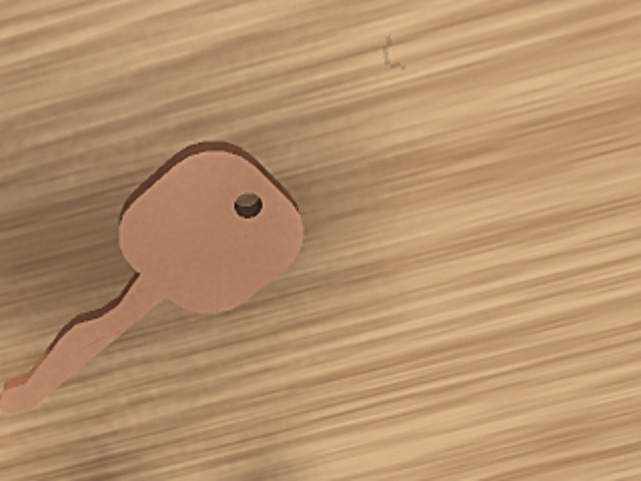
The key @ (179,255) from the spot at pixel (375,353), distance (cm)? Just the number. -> 3.8
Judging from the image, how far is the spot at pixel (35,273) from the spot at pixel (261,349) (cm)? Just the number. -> 3.7
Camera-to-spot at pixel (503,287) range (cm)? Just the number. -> 15.6
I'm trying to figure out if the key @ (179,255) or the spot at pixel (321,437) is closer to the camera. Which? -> key @ (179,255)
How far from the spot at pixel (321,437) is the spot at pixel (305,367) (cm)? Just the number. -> 1.5
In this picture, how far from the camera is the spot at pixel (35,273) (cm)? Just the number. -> 14.1
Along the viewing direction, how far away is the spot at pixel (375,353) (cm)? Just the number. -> 15.9
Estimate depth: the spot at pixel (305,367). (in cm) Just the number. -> 15.8
